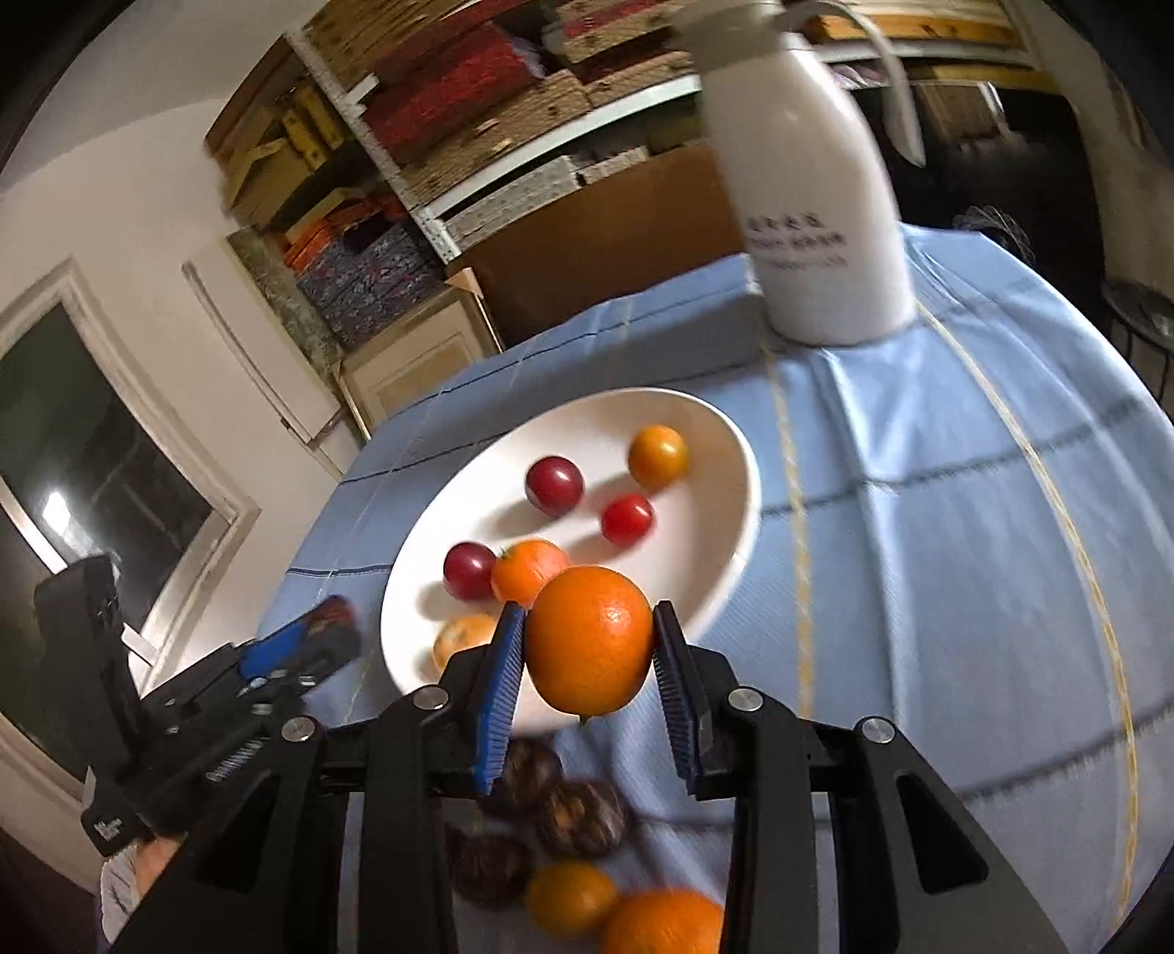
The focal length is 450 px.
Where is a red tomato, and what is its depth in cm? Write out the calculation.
Pixel: (629, 514)
Edge pixels: (607, 539), (647, 499)
Size in the image = √((647 - 607)² + (539 - 499)²) = 57 px
Actual size ≈ 3.1 cm
Depth = focal length × actual size / size in the image = 450 × 3.1 / 57 = 24.5 cm
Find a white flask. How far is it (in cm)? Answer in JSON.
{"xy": [800, 164], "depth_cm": 21.9}
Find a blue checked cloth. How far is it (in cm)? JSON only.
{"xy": [972, 478], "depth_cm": 17.9}
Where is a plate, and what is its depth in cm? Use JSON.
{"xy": [690, 561], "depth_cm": 23.4}
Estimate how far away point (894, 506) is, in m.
0.20
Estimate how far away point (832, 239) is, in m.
0.24
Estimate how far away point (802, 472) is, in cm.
24.6
